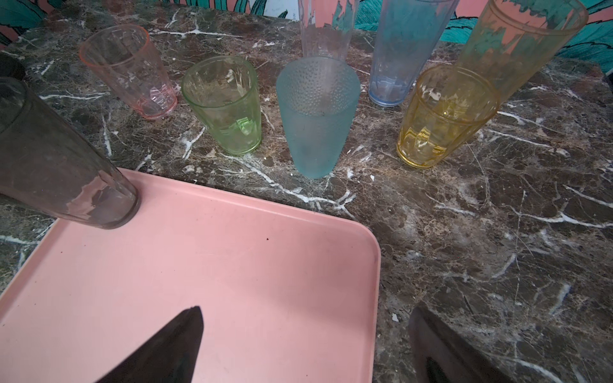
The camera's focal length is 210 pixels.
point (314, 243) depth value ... 252 mm.
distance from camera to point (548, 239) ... 253 mm.
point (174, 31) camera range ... 445 mm.
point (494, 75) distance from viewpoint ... 233 mm.
